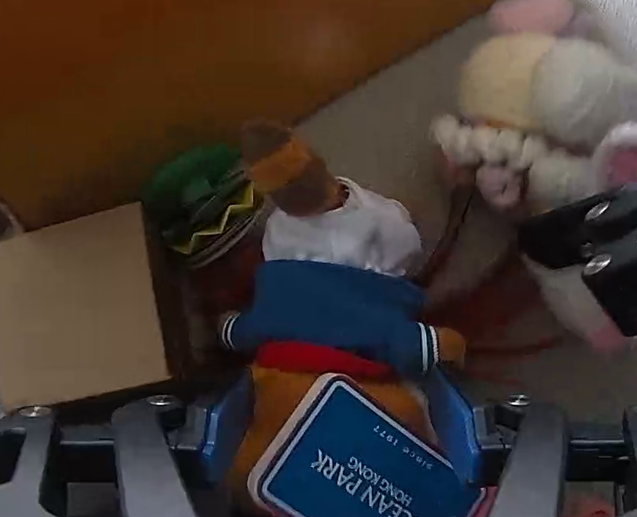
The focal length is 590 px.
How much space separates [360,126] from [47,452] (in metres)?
0.180

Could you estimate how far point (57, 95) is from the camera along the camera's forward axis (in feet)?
0.456

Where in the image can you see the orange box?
[216, 27]

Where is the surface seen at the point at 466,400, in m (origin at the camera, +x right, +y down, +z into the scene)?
(0.030, 0.029, 0.114)

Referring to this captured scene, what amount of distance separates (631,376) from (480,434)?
4.93 inches

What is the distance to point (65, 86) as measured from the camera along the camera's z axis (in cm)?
13.9

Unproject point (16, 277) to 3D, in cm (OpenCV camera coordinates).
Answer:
(-8.8, 0.6, 15.5)

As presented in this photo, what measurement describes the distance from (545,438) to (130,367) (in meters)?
0.102

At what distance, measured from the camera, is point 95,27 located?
0.131 meters

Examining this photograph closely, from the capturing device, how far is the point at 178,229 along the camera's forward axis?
183 millimetres

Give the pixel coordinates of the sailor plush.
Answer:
[334,317]

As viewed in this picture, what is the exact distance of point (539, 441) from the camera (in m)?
0.086

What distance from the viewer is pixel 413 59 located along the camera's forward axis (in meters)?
0.238

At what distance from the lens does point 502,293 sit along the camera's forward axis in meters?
0.204

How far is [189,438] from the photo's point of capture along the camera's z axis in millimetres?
100

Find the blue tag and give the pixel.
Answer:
(366, 482)
